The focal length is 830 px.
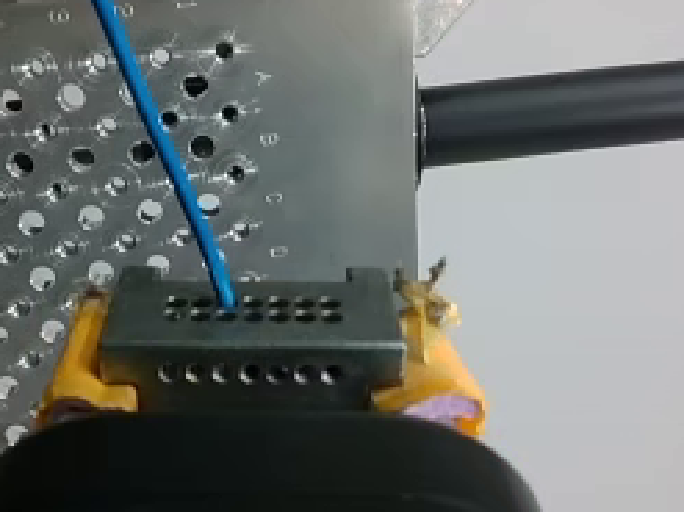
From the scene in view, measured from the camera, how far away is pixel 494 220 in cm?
38.6

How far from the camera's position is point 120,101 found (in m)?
0.29

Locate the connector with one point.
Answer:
(247,327)

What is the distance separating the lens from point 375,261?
0.32 m

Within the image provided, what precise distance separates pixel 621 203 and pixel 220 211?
0.636ft

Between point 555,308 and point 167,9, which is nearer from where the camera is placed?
point 167,9

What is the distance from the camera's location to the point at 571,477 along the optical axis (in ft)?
1.50

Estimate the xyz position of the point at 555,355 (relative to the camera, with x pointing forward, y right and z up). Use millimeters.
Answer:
(422, 104, -49)

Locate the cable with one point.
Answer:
(150, 114)

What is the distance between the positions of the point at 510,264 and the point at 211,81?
175mm

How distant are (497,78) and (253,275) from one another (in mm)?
124

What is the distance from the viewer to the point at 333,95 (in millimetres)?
300

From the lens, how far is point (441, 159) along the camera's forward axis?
0.35 metres

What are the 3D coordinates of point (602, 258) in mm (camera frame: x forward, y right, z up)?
(406, 121, -2)

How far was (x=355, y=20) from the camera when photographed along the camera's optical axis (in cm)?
29.4

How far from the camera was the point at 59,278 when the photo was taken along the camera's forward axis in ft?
0.99

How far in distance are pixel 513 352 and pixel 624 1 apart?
166mm

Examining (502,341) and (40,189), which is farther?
(502,341)

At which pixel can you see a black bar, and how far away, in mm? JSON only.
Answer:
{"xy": [635, 103], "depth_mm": 355}
